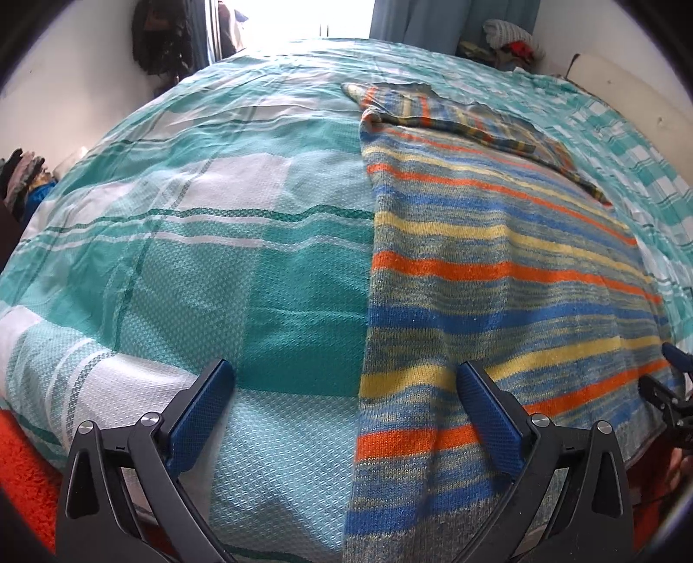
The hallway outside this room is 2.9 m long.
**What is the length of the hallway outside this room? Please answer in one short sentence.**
The hallway outside this room is 2.9 m long.

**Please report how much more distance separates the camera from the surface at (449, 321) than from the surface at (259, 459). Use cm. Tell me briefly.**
Around 3.1 centimetres deeper.

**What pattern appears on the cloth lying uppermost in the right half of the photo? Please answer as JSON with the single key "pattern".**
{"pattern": "stripes"}

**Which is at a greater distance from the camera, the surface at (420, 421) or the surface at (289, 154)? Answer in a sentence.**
The surface at (289, 154) is further.

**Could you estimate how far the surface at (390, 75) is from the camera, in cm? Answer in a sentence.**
The camera is 39.5 centimetres from the surface at (390, 75).

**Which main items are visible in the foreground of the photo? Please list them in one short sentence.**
The foreground shows a teal and white bedspread, a knitted textile and a pair of black gripper fingers with blue pads.

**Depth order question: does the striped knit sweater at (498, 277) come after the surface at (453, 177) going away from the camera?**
No

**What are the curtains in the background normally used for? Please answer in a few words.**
Blocking light and providing privacy

